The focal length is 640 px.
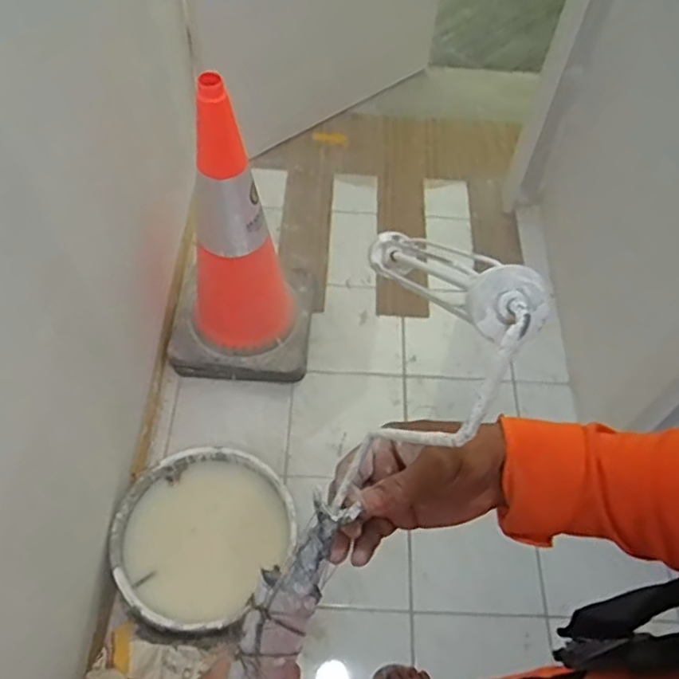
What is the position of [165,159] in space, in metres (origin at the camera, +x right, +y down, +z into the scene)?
(-0.469, -0.484, 1.714)

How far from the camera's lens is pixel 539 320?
12.05 inches

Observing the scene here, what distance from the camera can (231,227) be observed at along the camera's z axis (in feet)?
4.681

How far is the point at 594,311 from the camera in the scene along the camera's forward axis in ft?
5.925

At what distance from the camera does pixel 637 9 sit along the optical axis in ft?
5.157

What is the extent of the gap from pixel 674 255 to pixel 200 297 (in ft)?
4.061

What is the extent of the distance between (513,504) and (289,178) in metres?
1.918

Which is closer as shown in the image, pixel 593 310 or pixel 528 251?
pixel 593 310

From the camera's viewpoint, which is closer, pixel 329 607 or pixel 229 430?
pixel 329 607

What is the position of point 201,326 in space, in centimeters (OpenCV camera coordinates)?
(-37.7, -3.6, 173.8)

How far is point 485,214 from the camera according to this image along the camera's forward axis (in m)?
2.233

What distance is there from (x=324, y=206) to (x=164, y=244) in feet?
2.108

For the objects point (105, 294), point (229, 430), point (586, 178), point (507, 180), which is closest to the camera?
point (105, 294)

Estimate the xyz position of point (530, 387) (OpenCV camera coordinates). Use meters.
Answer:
(0.536, 0.135, 1.788)

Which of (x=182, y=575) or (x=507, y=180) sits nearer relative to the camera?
(x=182, y=575)

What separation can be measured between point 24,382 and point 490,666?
3.601ft

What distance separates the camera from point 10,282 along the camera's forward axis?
934mm

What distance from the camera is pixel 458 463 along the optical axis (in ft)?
1.384

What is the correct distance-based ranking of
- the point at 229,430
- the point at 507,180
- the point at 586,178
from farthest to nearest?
1. the point at 507,180
2. the point at 586,178
3. the point at 229,430

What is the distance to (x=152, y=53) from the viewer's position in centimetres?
159.3

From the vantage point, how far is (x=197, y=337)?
1740mm

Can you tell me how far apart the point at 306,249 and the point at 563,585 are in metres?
1.193

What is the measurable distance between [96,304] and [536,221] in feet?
5.053
